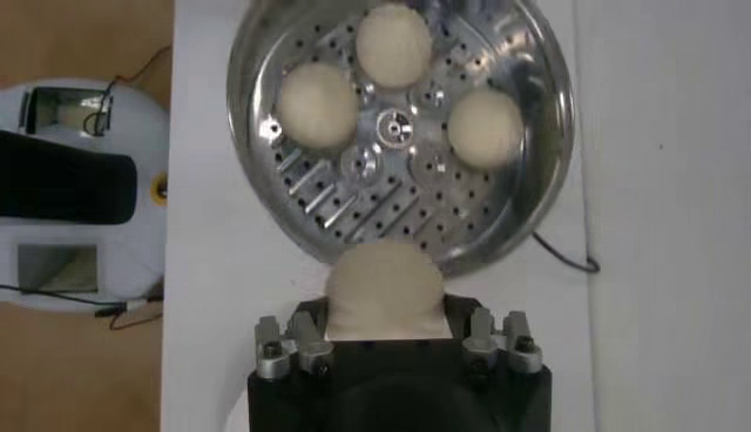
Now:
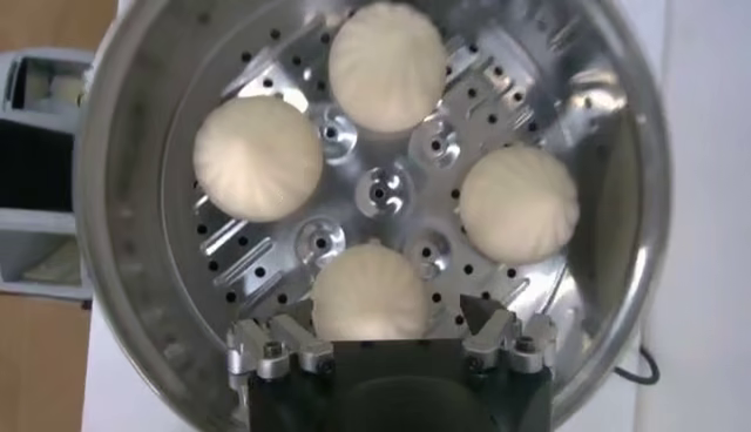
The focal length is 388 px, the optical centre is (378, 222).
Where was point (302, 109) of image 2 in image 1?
[339, 75]
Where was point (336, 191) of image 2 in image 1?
[364, 128]
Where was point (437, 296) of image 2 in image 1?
[439, 194]
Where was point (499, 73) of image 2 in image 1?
[464, 48]
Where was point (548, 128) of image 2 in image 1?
[500, 81]
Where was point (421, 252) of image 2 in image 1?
[426, 166]
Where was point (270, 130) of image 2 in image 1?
[329, 81]
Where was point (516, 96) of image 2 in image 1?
[477, 62]
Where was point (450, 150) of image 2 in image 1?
[437, 98]
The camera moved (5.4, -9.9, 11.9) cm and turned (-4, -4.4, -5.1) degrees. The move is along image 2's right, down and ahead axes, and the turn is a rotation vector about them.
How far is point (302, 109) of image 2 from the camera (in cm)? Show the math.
Match in image 1: (339, 75)
Lens distortion: small
With the camera's turn undone = (339, 75) rotated by (4, 4.4, 5.1) degrees = (383, 42)
Disparity in x = 383 - 302 = 81 px
Pixels from centre = 383 - 378 = 5 px
Depth = (focal length × move right - pixels from centre × move ahead) / disparity = (388 × 5.4 - 5 × 11.9) / 81 = (2095.2 - 59.5) / 81 = 2035.7 / 81 = 25.1 cm
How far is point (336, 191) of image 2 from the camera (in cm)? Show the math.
Match in image 1: (364, 128)
Lens distortion: small
With the camera's turn undone = (364, 128) rotated by (4, 4.4, 5.1) degrees = (404, 99)
Disparity in y = 99 - 191 = -92 px
Pixels from centre = 99 - 222 = -123 px
Depth = (focal length × move down - pixels from centre × move ahead) / disparity = (388 × (-9.9) - (-123) × 11.9) / (-92) = (-3841.2 - (-1463.7)) / (-92) = -2377.5 / (-92) = 25.8 cm
